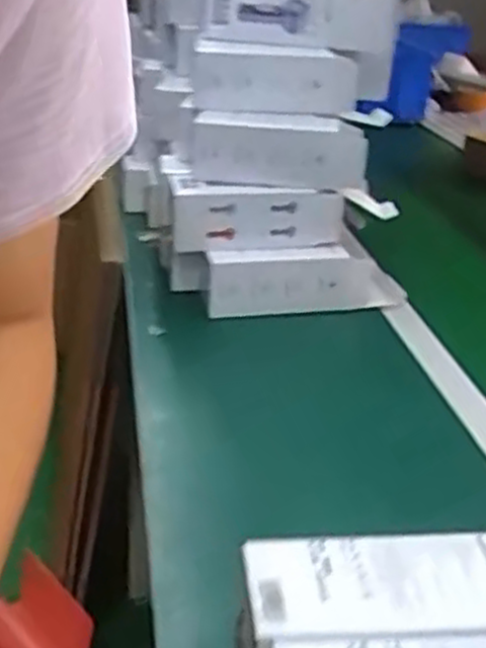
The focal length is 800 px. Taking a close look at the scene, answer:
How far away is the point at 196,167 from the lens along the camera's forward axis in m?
0.896

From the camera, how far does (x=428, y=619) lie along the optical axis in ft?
1.516

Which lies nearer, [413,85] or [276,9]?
[276,9]

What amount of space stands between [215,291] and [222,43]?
29.7 centimetres

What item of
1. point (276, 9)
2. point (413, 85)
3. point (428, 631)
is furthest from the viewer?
point (413, 85)

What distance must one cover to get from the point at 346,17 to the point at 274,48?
10.6cm

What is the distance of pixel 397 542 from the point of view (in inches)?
20.03

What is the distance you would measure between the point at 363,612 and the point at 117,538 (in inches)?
39.61

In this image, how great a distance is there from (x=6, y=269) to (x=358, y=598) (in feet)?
0.880

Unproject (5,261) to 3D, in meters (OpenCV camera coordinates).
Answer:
(-0.112, -0.030, 0.379)

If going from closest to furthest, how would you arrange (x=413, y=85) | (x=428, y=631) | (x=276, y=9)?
1. (x=428, y=631)
2. (x=276, y=9)
3. (x=413, y=85)

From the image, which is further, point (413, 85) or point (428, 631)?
point (413, 85)

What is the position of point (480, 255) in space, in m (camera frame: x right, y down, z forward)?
(0.354, -0.104, 1.192)

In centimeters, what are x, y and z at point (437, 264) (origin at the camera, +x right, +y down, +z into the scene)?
(30.1, -9.3, 123.8)

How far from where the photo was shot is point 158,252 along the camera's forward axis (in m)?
1.066

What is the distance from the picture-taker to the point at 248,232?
2.935 ft

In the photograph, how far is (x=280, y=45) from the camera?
922 millimetres

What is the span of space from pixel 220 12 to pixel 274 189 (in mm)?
235

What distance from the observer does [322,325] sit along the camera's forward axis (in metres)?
1.061

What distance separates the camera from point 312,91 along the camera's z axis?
923mm

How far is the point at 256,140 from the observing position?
2.956 ft

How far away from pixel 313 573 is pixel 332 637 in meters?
0.047

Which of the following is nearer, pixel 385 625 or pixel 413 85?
pixel 385 625
